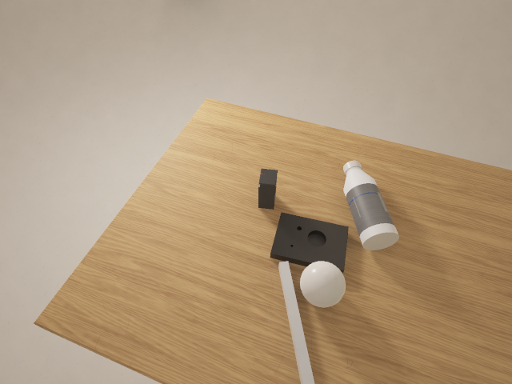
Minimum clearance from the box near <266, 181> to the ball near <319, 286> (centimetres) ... 12 cm
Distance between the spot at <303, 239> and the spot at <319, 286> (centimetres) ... 10 cm
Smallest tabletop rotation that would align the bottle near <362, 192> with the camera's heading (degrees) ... 6 deg
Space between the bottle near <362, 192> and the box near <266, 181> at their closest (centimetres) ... 11 cm
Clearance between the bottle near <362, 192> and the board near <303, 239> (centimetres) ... 1 cm
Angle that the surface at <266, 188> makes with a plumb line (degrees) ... 1 deg
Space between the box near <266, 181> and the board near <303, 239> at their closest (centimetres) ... 2 cm
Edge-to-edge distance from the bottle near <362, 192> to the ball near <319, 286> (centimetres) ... 6 cm
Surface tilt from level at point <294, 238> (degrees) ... 0 deg
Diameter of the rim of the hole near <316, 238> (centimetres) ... 3 cm
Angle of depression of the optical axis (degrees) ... 52 deg
